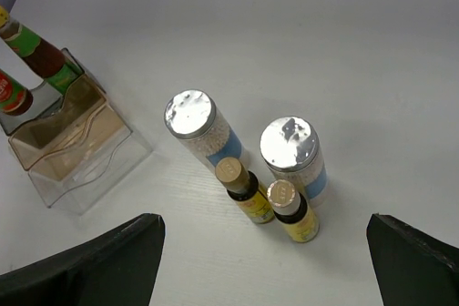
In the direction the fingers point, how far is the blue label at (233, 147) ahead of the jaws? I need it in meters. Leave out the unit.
0.239
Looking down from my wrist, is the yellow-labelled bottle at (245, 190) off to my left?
yes
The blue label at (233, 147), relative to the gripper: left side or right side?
left
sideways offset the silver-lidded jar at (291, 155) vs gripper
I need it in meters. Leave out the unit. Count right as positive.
0.026
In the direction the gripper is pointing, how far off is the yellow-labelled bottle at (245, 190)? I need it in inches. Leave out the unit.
5.8
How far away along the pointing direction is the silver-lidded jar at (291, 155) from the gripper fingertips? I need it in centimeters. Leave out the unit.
15.5
